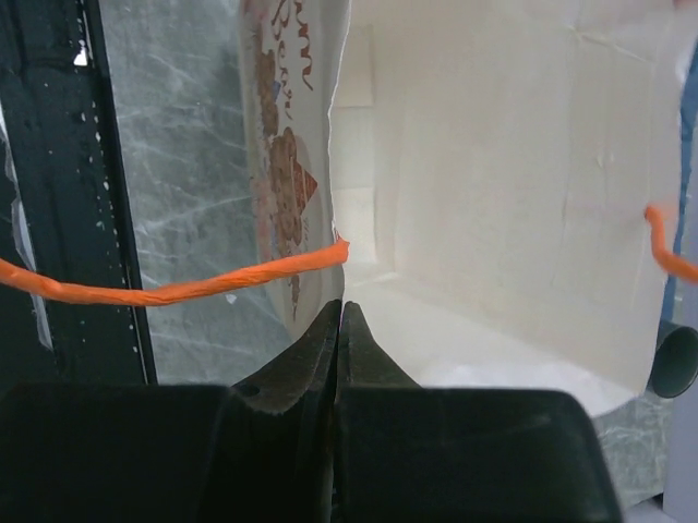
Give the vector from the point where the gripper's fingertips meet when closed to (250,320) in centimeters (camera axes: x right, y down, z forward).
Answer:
(-9.6, 4.0, 25.7)

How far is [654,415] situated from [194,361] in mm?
671

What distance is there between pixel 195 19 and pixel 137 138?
0.361 feet

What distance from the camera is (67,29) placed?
321mm

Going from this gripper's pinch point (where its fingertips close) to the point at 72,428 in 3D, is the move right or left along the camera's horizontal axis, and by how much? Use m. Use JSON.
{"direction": "left", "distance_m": 0.016}

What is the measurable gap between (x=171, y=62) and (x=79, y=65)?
0.067 metres

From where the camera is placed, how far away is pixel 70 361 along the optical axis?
14.00 inches

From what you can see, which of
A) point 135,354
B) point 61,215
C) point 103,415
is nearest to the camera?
point 103,415

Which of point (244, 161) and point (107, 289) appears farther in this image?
point (244, 161)

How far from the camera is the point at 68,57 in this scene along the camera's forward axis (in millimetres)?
323

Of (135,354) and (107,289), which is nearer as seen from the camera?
(107,289)

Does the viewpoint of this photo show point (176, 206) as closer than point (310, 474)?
No

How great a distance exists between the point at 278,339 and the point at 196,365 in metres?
0.078

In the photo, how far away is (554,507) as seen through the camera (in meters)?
0.029

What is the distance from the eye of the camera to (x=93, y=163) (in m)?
0.341

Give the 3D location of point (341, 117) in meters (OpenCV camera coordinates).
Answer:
(-0.013, -0.118, 0.356)

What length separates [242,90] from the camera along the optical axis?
1.214ft

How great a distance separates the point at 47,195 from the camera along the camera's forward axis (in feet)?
1.090

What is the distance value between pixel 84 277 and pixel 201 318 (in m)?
0.100

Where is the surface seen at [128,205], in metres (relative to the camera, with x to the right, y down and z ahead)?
(-0.191, -0.045, 0.356)

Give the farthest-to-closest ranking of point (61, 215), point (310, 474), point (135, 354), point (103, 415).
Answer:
point (135, 354), point (61, 215), point (310, 474), point (103, 415)

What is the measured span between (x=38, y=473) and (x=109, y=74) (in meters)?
0.388

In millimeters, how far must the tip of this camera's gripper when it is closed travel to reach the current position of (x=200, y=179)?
273

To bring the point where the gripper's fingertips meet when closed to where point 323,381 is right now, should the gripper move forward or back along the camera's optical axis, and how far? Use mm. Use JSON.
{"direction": "back", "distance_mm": 68}

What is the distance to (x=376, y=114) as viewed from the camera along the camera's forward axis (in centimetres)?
35.1

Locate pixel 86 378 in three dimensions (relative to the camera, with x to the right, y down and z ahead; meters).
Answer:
(-0.231, 0.102, 0.362)

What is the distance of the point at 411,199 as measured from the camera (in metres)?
0.353
